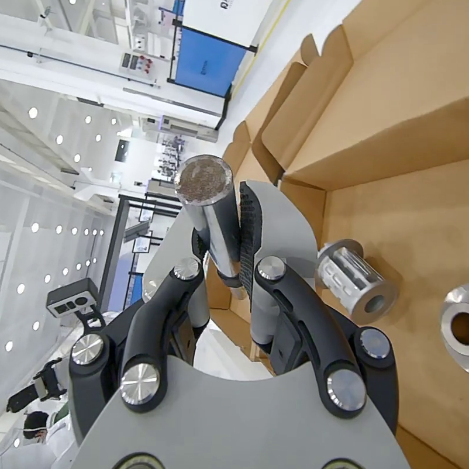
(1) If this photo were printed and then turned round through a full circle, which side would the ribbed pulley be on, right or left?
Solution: right
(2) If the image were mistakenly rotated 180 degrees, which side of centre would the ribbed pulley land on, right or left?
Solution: left
